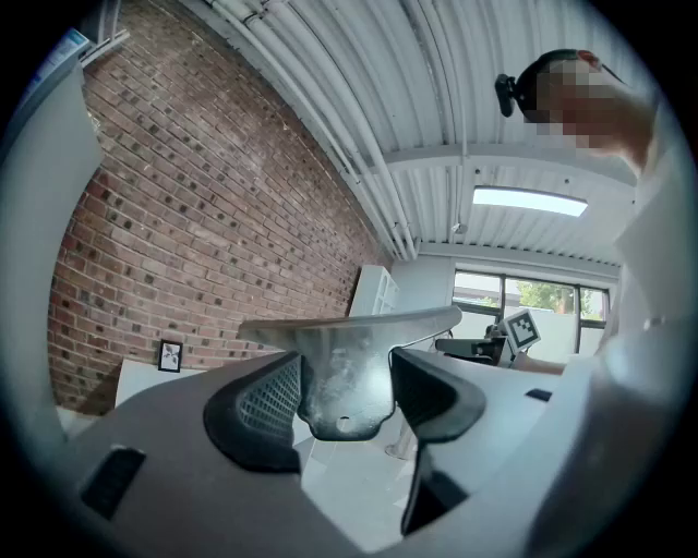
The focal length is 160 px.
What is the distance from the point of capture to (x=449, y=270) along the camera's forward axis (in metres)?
2.521

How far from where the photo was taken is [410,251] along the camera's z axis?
2.435m

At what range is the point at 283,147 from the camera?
886 mm

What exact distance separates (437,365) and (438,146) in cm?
176.2

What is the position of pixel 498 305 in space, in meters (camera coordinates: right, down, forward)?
(2.569, 0.515, 2.183)

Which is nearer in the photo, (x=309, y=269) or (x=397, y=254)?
(x=309, y=269)

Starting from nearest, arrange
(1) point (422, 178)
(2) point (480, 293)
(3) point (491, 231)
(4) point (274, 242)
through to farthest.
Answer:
(4) point (274, 242) → (1) point (422, 178) → (3) point (491, 231) → (2) point (480, 293)

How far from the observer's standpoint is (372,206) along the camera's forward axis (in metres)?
1.714

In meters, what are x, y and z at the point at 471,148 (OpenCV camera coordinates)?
(1.026, -1.048, 0.958)

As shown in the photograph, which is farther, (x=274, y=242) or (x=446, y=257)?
(x=446, y=257)

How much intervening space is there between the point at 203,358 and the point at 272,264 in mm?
680

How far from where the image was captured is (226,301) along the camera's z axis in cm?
77.1

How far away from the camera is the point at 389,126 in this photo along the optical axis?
1.128 metres

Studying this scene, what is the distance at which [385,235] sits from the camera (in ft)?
7.410

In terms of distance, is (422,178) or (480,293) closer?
(422,178)

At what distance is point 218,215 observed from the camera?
67.6 cm

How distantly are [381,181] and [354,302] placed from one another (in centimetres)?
132.2

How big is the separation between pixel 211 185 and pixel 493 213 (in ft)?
8.873

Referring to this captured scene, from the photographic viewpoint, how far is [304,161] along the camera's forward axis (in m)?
1.059

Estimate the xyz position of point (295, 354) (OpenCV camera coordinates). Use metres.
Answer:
(-0.028, 0.043, 0.081)

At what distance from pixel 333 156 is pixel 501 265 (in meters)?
2.974

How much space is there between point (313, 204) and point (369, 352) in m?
1.299

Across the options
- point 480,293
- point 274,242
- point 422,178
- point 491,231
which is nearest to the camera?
point 274,242
